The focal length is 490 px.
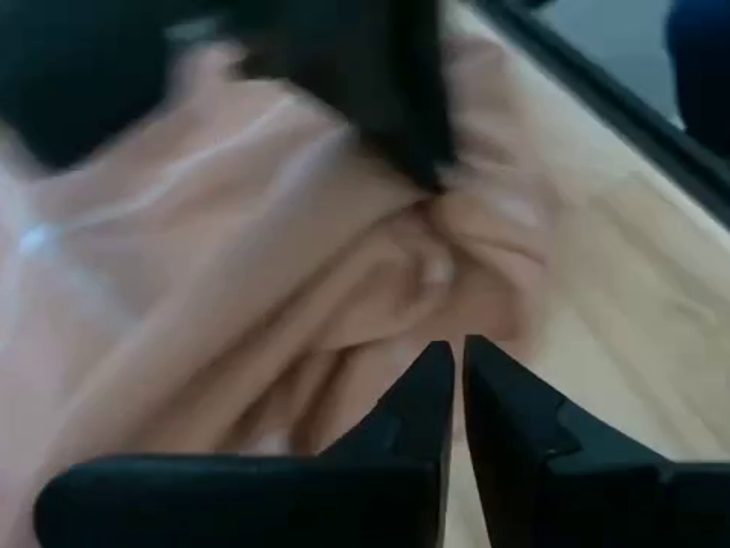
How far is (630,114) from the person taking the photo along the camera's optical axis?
0.20m

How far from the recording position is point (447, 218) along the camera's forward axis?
7.10 inches

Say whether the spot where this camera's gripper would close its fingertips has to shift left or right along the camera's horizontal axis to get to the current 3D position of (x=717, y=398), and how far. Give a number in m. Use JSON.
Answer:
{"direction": "right", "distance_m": 0.093}

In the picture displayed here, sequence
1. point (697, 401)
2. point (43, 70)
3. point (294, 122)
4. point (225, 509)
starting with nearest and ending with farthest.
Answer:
point (225, 509) → point (43, 70) → point (697, 401) → point (294, 122)

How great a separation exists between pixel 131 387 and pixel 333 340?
0.06 meters

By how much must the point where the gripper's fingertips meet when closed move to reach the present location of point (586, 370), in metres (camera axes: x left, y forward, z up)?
(-0.056, 0.057, -0.014)

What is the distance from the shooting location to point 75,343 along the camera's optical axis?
162 mm

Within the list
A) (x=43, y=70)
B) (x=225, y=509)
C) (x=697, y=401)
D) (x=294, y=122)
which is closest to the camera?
(x=225, y=509)

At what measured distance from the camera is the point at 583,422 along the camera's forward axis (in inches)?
2.57

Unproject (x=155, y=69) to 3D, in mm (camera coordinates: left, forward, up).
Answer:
(42, 103, 41)

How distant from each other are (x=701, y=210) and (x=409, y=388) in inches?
6.34

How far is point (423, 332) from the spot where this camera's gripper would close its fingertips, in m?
0.07

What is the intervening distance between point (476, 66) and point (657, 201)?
104 mm

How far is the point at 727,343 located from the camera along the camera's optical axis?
154mm

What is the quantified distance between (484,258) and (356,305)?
0.165 ft

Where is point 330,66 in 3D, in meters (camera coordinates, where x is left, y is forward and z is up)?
(0.009, 0.131, 0.055)

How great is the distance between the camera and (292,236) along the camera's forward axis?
0.528 ft

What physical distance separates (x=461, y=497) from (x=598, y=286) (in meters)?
0.09

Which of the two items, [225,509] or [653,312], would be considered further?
[653,312]

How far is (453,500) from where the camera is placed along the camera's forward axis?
6.37 inches

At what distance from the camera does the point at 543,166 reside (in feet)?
0.67

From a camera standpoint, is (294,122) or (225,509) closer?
(225,509)

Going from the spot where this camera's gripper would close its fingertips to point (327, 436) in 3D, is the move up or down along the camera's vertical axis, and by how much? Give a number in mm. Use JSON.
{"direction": "down", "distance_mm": 35}

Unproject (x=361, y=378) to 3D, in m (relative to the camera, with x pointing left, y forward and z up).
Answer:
(0.001, 0.171, -0.036)

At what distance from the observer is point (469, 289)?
0.18m

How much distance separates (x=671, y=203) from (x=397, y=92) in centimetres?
11.7

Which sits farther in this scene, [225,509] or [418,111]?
[418,111]
